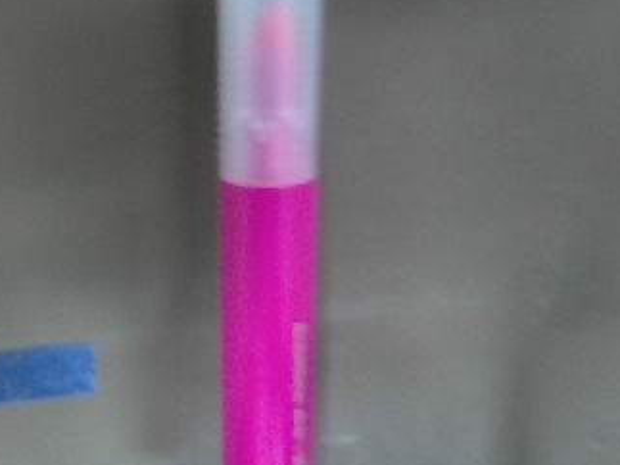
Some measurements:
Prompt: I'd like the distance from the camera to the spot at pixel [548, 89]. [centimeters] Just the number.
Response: 14.4

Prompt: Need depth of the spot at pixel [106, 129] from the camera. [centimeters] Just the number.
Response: 14.6

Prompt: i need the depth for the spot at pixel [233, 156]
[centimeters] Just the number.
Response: 14.1

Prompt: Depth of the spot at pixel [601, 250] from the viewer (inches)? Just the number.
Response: 5.9

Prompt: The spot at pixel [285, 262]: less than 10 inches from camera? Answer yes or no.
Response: yes

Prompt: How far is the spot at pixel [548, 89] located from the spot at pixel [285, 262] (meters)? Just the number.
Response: 0.050

